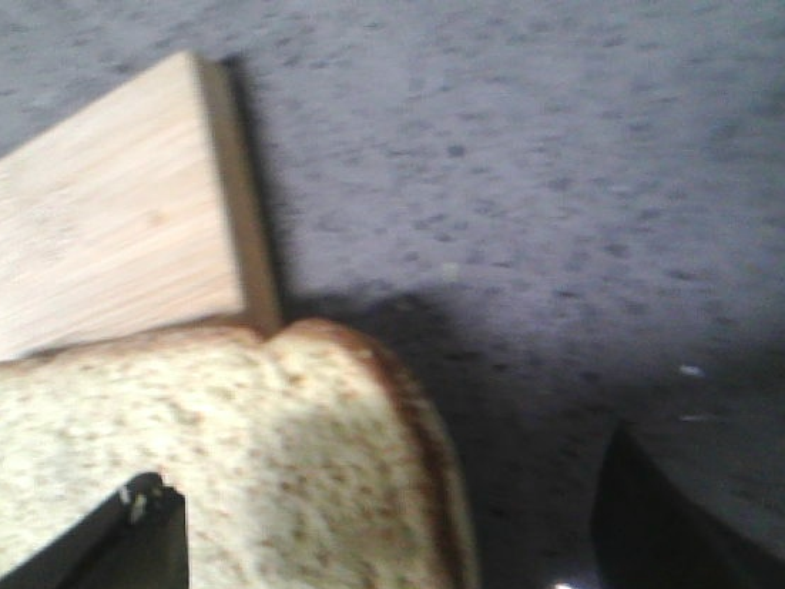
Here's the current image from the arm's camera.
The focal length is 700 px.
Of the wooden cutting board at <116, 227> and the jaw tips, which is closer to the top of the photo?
The wooden cutting board at <116, 227> is nearer the top of the photo than the jaw tips.
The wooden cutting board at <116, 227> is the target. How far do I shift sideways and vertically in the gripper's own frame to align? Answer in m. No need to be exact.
The sideways and vertical offset from the gripper's axis to the wooden cutting board at <116, 227> is 0.08m left and 0.03m up.
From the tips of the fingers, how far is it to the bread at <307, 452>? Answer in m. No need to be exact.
The gap between the jaw tips and the bread at <307, 452> is about 0.03m.
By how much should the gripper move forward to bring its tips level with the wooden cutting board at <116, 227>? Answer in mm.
The along-axis distance from the fingertips to the wooden cutting board at <116, 227> works out to 100mm.
